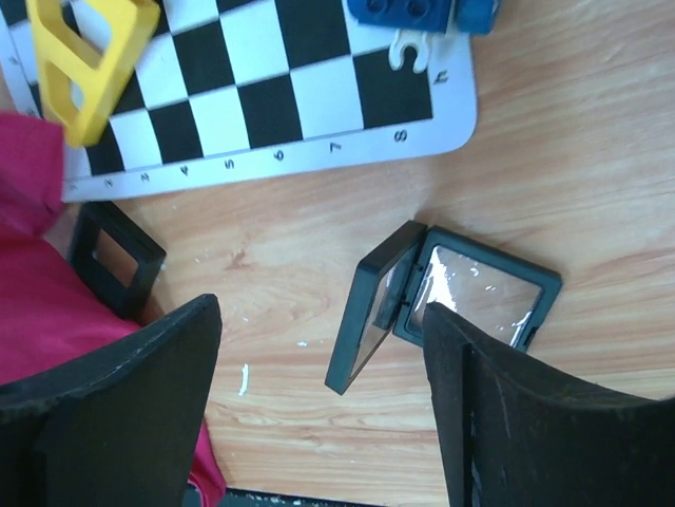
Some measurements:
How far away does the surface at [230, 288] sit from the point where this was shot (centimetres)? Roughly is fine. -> About 32 centimetres.
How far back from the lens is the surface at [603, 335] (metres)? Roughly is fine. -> Looks like 0.22 metres.
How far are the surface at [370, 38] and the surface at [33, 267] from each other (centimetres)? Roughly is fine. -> Around 29 centimetres.
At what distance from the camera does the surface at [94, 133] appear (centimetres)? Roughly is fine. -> The depth is 31 centimetres.
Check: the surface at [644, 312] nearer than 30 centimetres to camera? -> yes
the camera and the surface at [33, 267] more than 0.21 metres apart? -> yes
